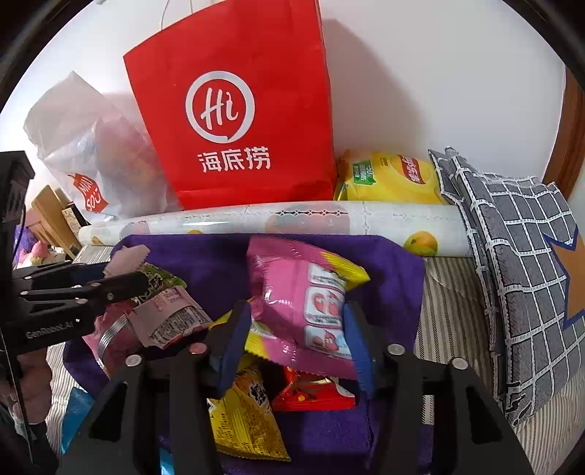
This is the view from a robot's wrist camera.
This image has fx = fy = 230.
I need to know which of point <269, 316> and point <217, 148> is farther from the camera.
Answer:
point <217, 148>
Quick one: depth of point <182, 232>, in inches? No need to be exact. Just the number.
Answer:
9
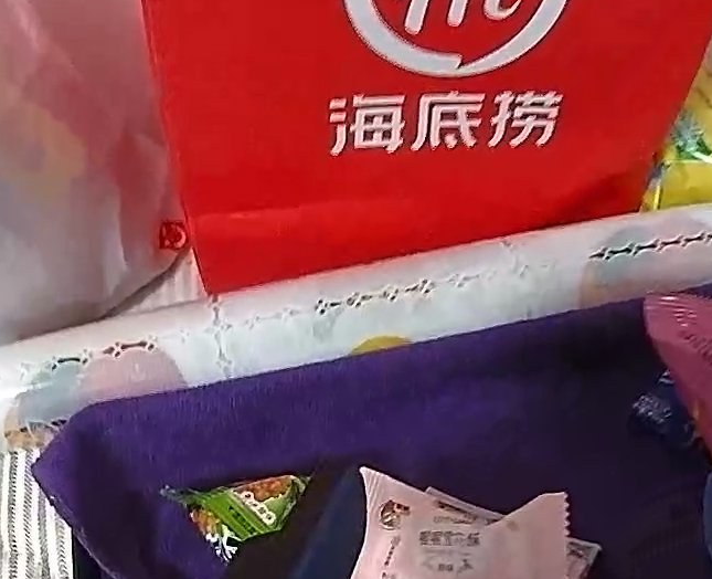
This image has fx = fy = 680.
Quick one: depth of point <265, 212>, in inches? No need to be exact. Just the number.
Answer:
11
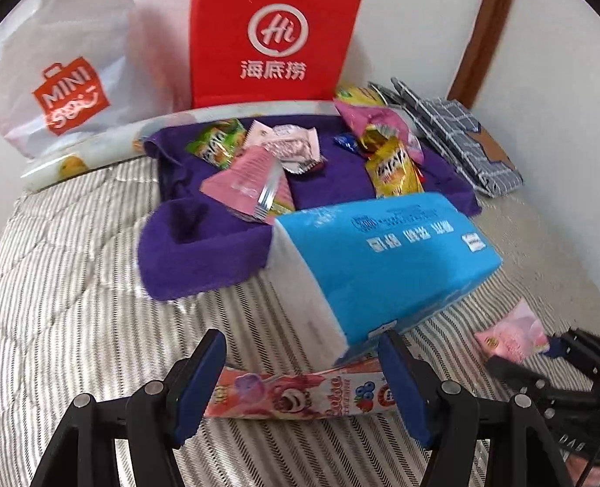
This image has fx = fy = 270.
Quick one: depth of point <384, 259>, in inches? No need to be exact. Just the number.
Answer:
5
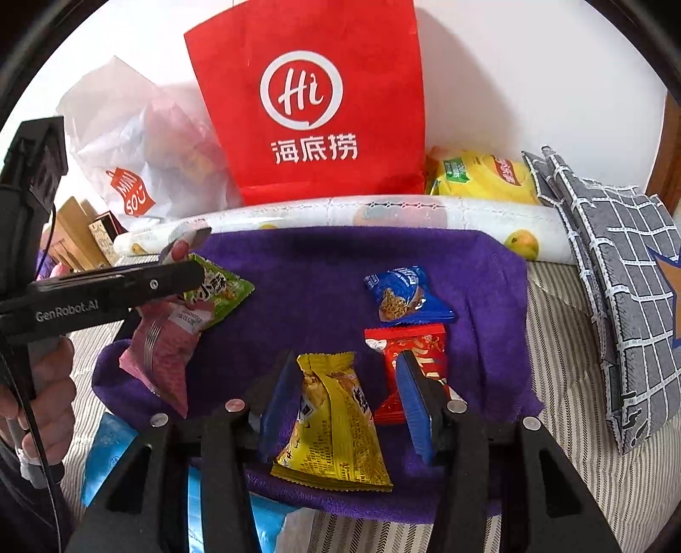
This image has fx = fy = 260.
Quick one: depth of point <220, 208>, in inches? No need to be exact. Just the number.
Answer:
13
